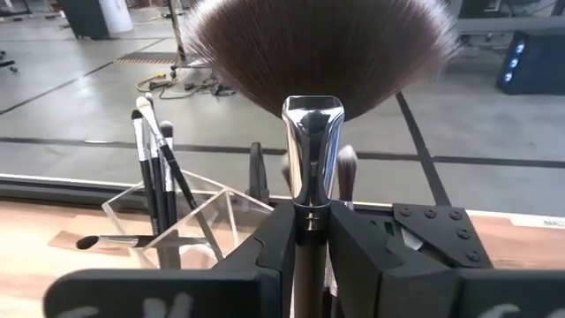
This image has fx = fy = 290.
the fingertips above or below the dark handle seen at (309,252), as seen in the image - Above
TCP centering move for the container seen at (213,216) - Left by 5.7 cm, down by 4.5 cm
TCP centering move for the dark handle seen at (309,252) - Left by 0.2 cm, down by 0.7 cm
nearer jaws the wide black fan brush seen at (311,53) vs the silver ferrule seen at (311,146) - The silver ferrule
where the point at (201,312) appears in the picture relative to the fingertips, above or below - Below
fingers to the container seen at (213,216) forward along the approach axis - 6.7 cm
